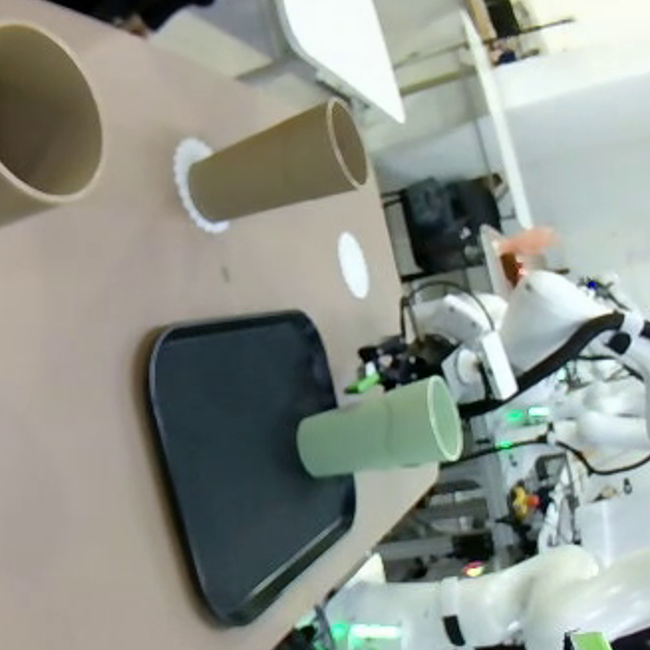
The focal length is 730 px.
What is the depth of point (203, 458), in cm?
60.9
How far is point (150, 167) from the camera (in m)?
0.607
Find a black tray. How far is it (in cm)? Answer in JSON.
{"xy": [233, 384], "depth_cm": 67.4}
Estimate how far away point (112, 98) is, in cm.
57.2
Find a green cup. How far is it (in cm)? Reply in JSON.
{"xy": [404, 426], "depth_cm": 71.6}
